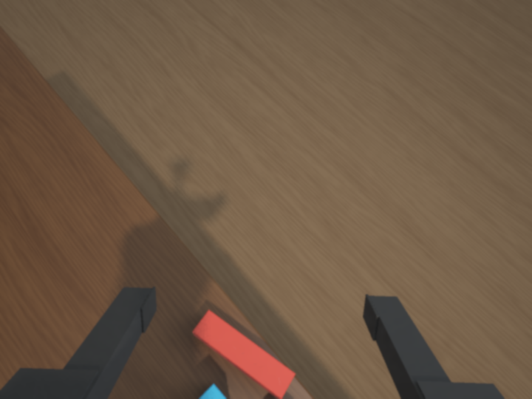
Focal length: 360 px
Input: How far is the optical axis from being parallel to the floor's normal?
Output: 28 deg.
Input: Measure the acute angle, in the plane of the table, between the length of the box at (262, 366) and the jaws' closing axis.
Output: 32 deg.
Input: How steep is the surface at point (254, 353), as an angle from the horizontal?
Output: 0 deg.
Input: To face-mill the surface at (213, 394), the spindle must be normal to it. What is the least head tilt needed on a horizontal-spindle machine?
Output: 90 deg.
